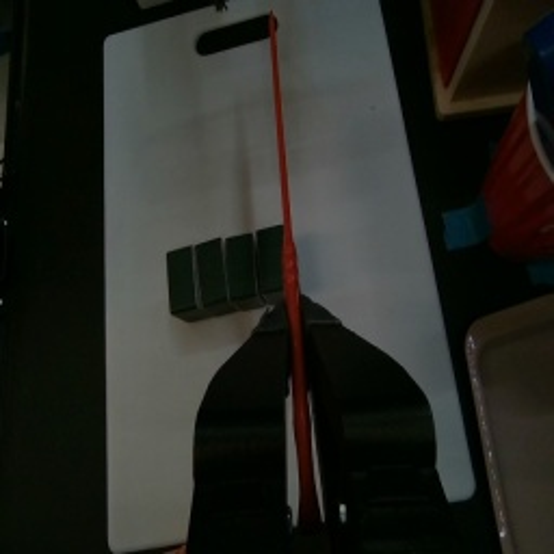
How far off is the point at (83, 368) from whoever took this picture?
11.3 inches.
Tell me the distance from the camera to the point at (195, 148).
12.2 inches.
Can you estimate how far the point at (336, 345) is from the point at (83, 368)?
10.5 inches.
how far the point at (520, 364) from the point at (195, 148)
11.5 inches.
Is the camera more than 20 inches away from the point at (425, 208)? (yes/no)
No.
